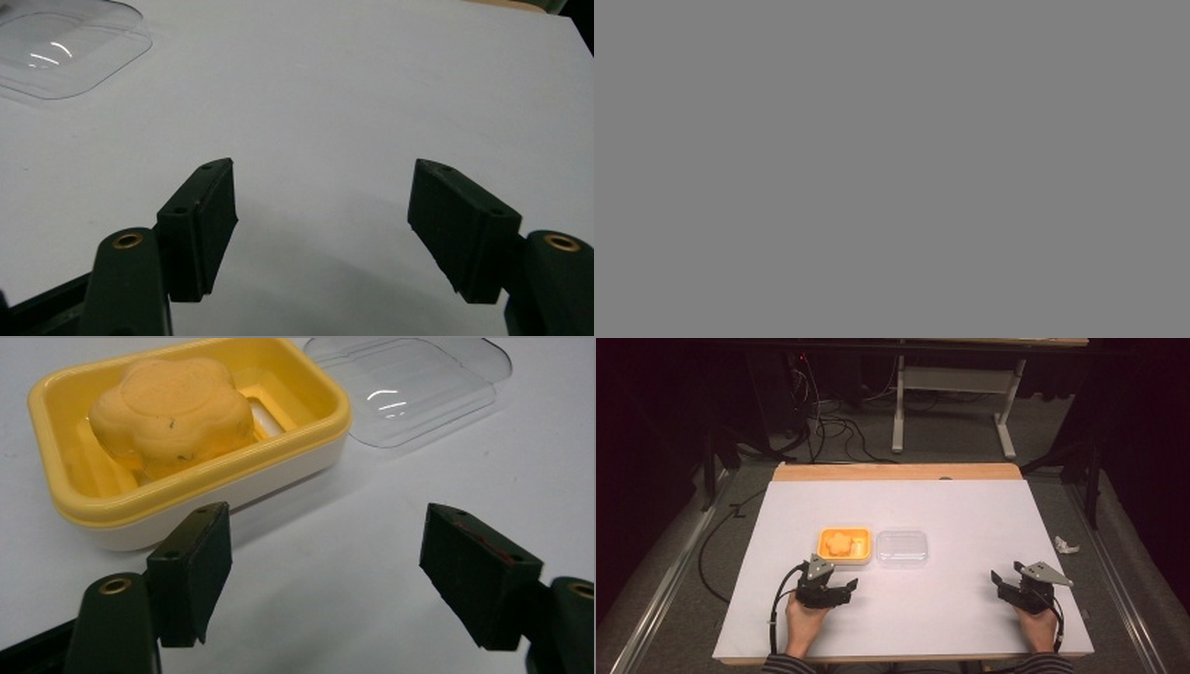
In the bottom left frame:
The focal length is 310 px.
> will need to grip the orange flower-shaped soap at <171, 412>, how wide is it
5.9 cm
